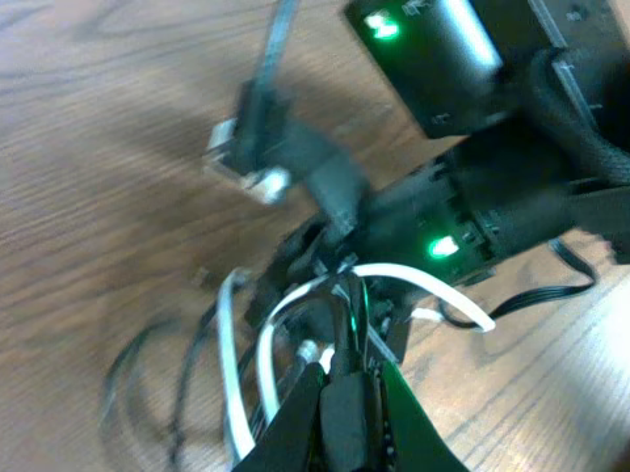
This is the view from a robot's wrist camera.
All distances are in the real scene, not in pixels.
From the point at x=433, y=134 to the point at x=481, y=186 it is 1.1 inches.
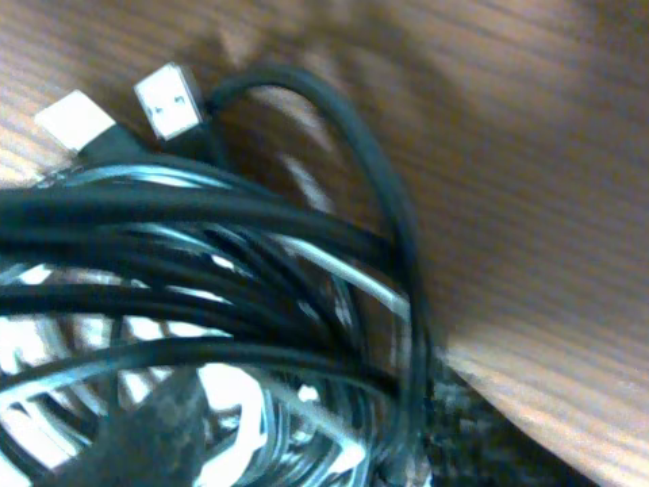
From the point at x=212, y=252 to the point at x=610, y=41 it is 3.5 inches.
